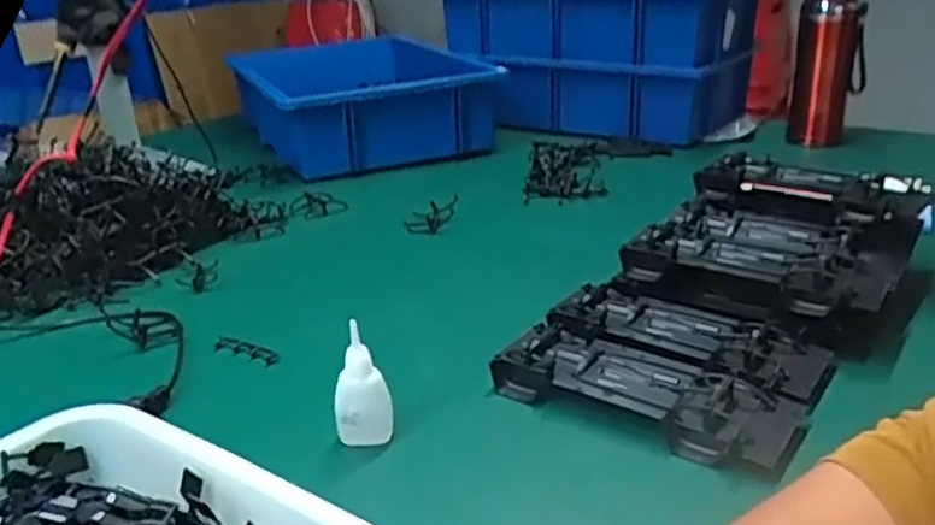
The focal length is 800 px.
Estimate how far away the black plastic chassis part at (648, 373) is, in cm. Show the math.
Edge pixels: (524, 333), (808, 431)
Physical size ≈ 21.9 cm
Size in pixels = √((808 - 524)² + (431 - 333)²) = 300 px
Depth = focal length × physical size / size in pixels = 800 × 21.9 / 300 = 58.4 cm
